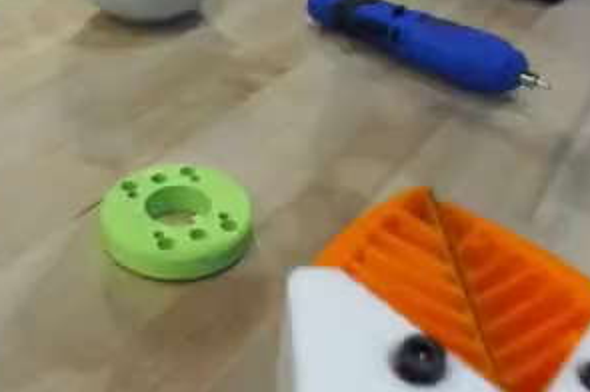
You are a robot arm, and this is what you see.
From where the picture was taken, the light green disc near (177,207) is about 17.5 in away.
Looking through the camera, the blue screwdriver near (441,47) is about 23.2 in away.
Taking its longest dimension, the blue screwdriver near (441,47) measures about 8.6 in.
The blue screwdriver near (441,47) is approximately 1.7 in in width.
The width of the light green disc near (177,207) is 3.3 in.
